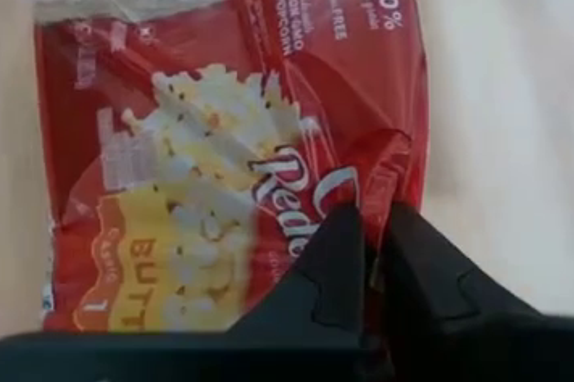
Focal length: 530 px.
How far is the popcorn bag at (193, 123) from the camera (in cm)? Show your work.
Actual span ≈ 10.2 cm
Edges: (42, 135), (427, 106)
Apparent span = sqrt((427 - 42)^2 + (135 - 106)^2) = 386 px
Depth = focal length * actual span / apparent span = 530 * 10.2 / 386 = 14.0 cm
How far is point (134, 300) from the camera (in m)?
0.125
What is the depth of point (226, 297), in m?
0.120
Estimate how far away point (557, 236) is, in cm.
27.0
